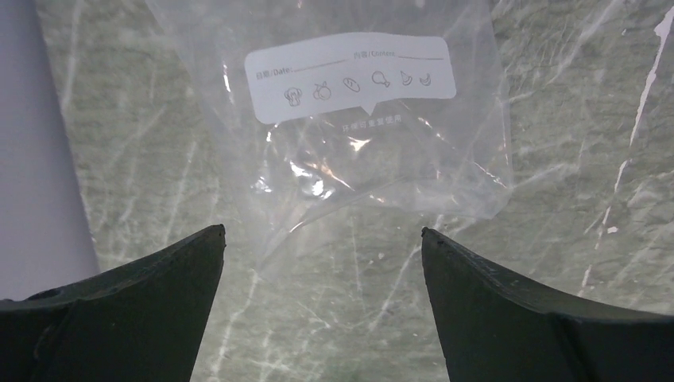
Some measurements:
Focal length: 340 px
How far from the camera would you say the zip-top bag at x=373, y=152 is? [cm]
30.2 cm

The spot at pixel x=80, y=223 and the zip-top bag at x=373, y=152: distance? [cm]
31.6 cm

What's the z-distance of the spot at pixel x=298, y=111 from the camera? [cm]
19.1 cm

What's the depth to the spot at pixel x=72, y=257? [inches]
14.3 in

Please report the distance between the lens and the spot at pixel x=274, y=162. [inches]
12.4 in

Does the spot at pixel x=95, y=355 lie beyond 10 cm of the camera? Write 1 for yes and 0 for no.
0

